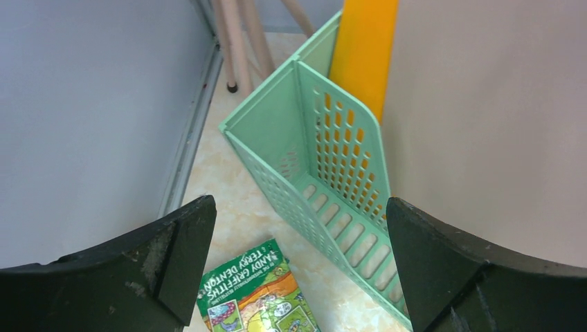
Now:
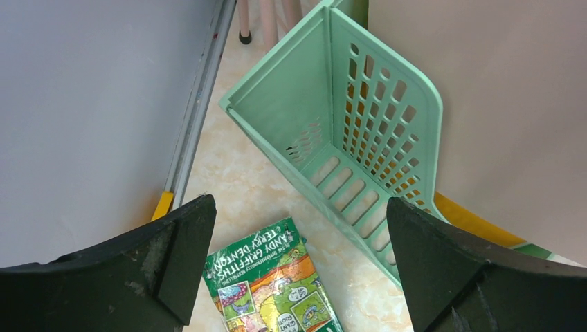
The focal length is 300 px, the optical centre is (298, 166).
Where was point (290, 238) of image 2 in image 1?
[274, 258]
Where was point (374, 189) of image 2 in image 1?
[347, 212]
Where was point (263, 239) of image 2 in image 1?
[249, 259]
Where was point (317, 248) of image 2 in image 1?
[299, 268]
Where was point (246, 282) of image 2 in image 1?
[234, 301]
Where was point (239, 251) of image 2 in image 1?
[227, 271]
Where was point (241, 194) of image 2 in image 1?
[229, 221]
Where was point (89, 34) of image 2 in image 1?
[101, 83]
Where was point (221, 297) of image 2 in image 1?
[210, 316]
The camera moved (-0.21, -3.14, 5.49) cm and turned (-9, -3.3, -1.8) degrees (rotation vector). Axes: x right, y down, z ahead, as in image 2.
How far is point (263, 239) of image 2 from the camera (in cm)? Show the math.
In image 1: (249, 259)
Lens distortion: small
Corrected for the turn = (249, 259) rotated by (9, 3.3, 1.8) degrees = (266, 208)
Parallax in y = 208 − 239 = -31 px
Pixels from centre = 208 − 166 = 42 px
Depth = (focal length × move down − pixels from centre × move ahead) / parallax = (300 × (-3.14) − 42 × 5.49) / (-31) = (-942 − 230.58) / (-31) = -1172.58 / (-31) = 37.8 cm
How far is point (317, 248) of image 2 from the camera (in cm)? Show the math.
In image 1: (299, 268)
Lens distortion: small
Corrected for the turn = (299, 268) rotated by (9, 3.3, 1.8) degrees = (314, 218)
Parallax in y = 218 − 248 = -30 px
Pixels from centre = 218 − 166 = 52 px
Depth = (focal length × move down − pixels from centre × move ahead) / parallax = (300 × (-3.14) − 52 × 5.49) / (-30) = (-942 − 285.48) / (-30) = -1227.48 / (-30) = 40.9 cm
